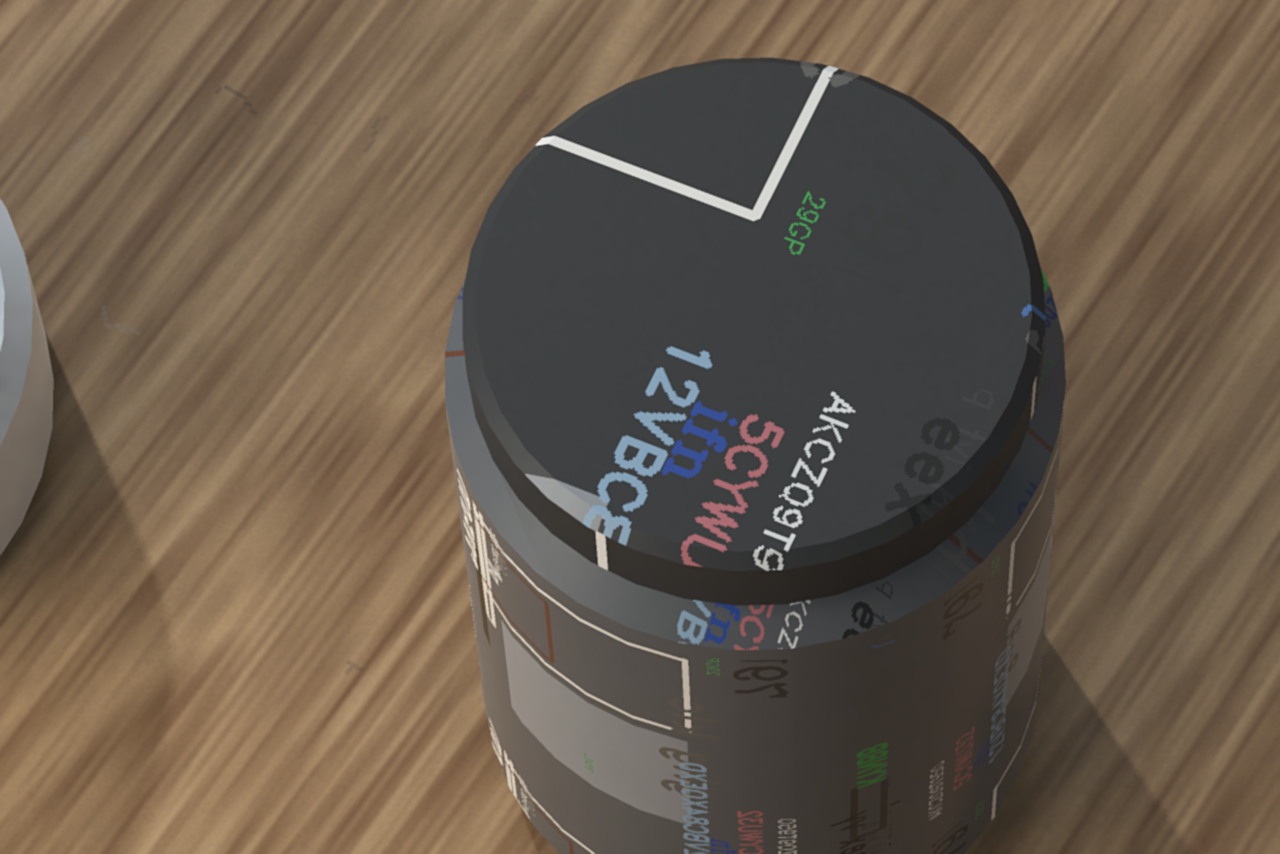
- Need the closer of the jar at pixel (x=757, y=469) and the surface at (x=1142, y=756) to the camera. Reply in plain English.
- Of the jar at pixel (x=757, y=469) and the surface at (x=1142, y=756), the lower depth value goes to the jar at pixel (x=757, y=469).
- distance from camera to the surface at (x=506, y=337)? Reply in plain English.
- From where the picture was taken, the surface at (x=506, y=337) is about 30.0 inches away.
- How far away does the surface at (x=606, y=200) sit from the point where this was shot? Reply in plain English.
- The surface at (x=606, y=200) sits 30.3 inches from the camera.
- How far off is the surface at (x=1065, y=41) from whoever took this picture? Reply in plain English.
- The z-distance from the camera to the surface at (x=1065, y=41) is 36.7 inches.
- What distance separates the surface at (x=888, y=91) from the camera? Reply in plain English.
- The estimated depth of the surface at (x=888, y=91) from the camera is 30.6 inches.
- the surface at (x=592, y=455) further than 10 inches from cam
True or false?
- True
